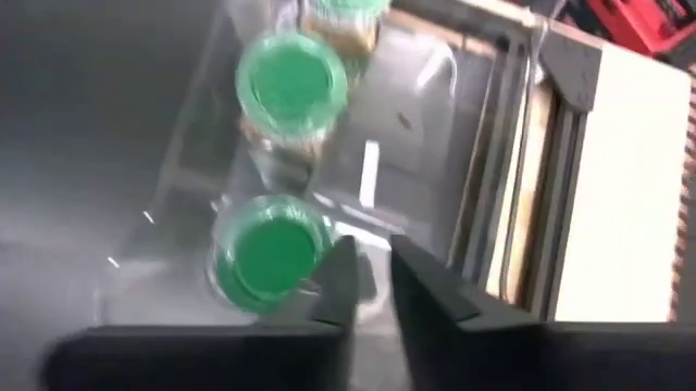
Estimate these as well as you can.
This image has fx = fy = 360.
(1) Can you confirm whether the green lid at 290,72 is narrower than 0.75 in?
Solution: No
(2) Ignoring left and right, is the green lid up or down from the dark-lidded green spice container at 274,234 in the picture?
Solution: Up
